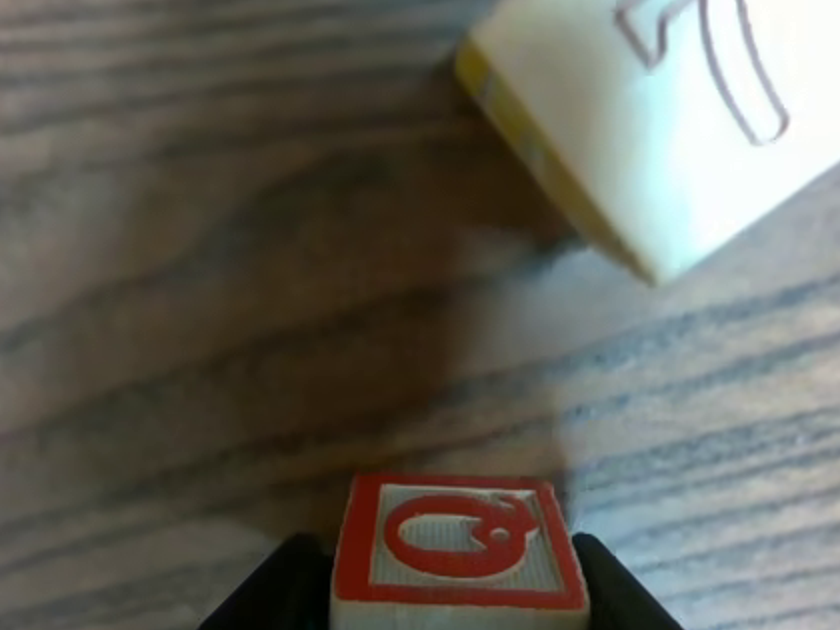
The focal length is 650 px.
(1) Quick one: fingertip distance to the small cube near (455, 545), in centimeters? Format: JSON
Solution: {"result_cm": 1.7}
